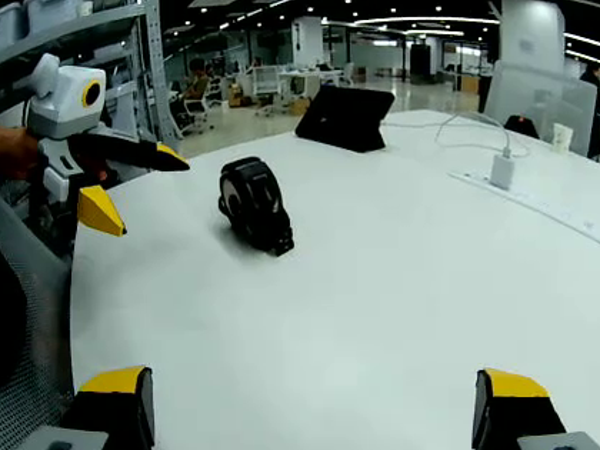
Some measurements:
**Question:** Please report the distance between the lens and point x=303, y=36. Report lengths in centimeters. No need to be exact.
**Answer:** around 507 centimeters

**Question:** Please tell me the depth of point x=277, y=363 as seen from the camera. Report lengths in centimeters. No need to be exact.
**Answer:** around 20 centimeters

**Question:** What distance separates point x=277, y=363 from point x=160, y=219? Report lengths in centimeters. No need to be exact.
**Answer:** around 29 centimeters

**Question:** Find the distance between point x=263, y=283 and the camera. Report lengths in centimeters. No need to be exact.
**Answer:** around 27 centimeters

**Question:** Say the depth of point x=417, y=157. Report lengths in centimeters. No need to be exact.
**Answer:** around 55 centimeters

